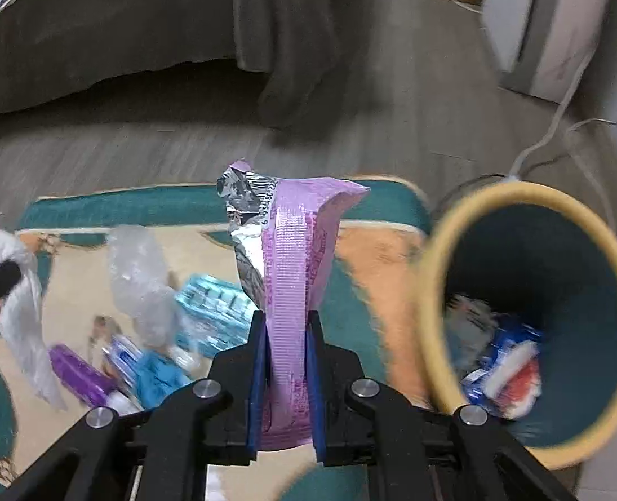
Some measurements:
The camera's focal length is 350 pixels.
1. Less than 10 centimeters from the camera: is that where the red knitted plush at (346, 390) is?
I can't see the red knitted plush here.
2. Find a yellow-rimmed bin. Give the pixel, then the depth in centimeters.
(431, 288), 24.8 centimeters
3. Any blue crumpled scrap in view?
Yep.
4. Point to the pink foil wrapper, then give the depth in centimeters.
(291, 266), 11.1 centimeters
